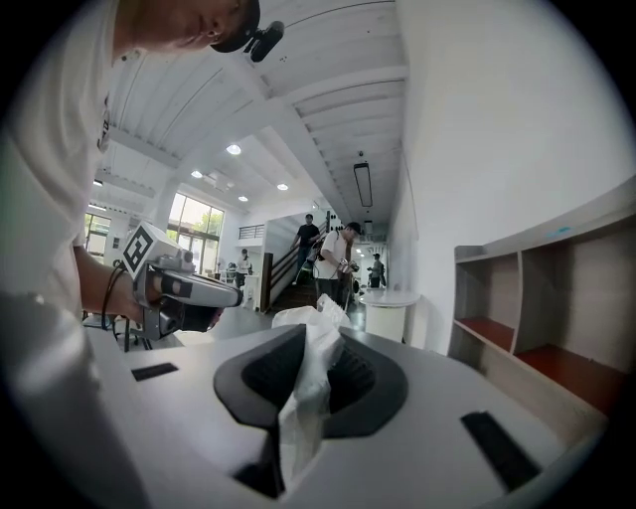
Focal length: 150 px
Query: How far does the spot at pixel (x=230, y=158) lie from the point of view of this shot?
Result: Roughly 3.6 m
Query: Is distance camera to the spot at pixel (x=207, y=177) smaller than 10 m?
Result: Yes
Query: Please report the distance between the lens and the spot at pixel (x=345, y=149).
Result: Roughly 1.9 m
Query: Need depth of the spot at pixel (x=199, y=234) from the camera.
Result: Roughly 5.6 m
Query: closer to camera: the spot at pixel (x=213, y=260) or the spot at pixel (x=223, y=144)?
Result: The spot at pixel (x=223, y=144)
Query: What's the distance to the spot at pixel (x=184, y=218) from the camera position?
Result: Roughly 5.0 m
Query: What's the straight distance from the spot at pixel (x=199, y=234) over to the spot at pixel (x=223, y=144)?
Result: Roughly 5.8 m
